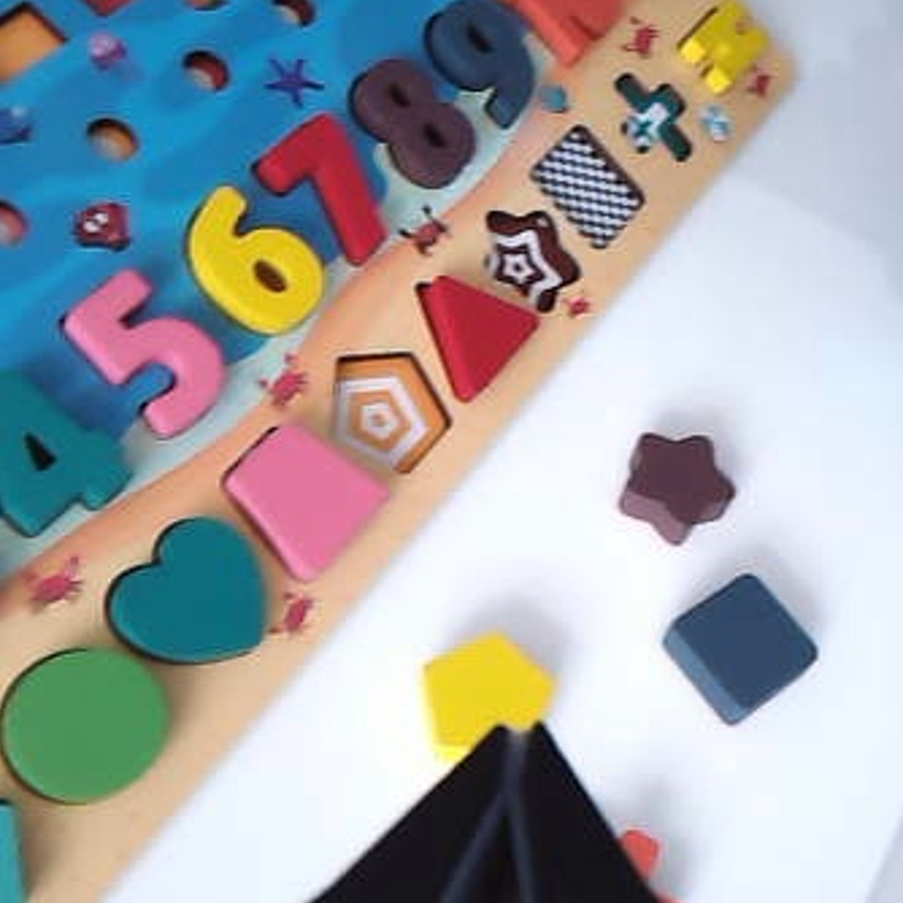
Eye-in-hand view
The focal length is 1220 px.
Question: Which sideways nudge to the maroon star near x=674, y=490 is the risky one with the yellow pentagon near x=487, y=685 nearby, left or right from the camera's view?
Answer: Left.

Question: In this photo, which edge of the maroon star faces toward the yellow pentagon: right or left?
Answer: Left.

